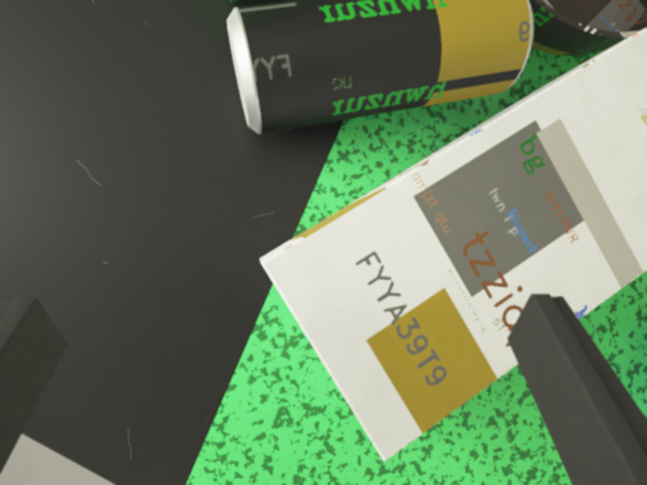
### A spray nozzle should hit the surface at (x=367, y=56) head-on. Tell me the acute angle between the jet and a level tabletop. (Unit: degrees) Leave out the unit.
69

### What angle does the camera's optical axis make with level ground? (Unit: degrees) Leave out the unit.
81

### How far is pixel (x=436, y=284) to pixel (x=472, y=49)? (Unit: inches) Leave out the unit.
4

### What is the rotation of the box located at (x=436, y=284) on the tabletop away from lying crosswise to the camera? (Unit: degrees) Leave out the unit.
31

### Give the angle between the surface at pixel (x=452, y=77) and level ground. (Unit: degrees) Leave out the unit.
53

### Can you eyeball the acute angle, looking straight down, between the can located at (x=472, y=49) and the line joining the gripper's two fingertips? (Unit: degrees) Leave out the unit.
12

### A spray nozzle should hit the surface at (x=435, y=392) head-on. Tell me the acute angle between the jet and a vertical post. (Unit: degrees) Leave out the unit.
0

